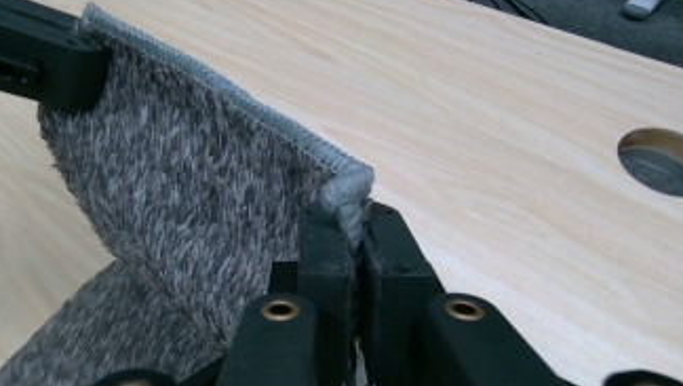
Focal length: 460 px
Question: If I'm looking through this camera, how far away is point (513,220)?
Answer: 24.3 cm

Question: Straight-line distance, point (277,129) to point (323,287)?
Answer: 3.9 cm

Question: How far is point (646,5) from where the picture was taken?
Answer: 139.2 cm

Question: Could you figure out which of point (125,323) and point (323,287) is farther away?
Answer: Point (125,323)

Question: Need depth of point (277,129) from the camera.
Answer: 9.8 cm

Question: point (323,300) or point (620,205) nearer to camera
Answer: Point (323,300)

